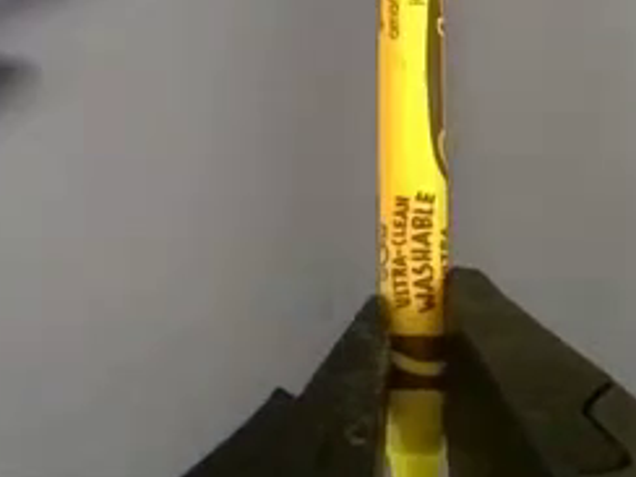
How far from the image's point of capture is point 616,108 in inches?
4.90

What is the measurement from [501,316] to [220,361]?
4.7cm

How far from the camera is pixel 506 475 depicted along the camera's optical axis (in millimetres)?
70

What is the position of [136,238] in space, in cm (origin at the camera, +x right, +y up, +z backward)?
(-2.7, 0.0, -12.5)

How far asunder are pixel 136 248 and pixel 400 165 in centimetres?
4.6

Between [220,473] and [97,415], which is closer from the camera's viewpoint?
[220,473]

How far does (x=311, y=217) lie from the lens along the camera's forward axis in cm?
12.5

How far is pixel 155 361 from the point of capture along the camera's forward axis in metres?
0.12

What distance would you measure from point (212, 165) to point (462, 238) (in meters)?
0.04

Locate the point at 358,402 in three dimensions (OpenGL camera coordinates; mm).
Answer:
(3, -13, -71)

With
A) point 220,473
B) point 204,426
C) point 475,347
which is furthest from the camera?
point 204,426

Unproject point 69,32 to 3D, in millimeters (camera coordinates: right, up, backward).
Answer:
(-39, 32, -128)

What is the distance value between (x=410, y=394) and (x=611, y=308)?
4.5 cm

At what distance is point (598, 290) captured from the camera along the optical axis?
0.403ft

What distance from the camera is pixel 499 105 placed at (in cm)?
12.5

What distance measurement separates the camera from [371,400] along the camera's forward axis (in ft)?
0.24

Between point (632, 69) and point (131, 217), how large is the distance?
0.255 feet

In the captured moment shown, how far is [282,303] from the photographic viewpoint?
12.4cm

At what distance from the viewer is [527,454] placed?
6.5cm

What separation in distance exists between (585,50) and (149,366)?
7.9 centimetres

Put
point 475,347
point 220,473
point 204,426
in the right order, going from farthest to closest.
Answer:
point 204,426
point 475,347
point 220,473

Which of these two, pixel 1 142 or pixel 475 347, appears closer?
pixel 475 347

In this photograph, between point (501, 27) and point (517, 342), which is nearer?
point (517, 342)
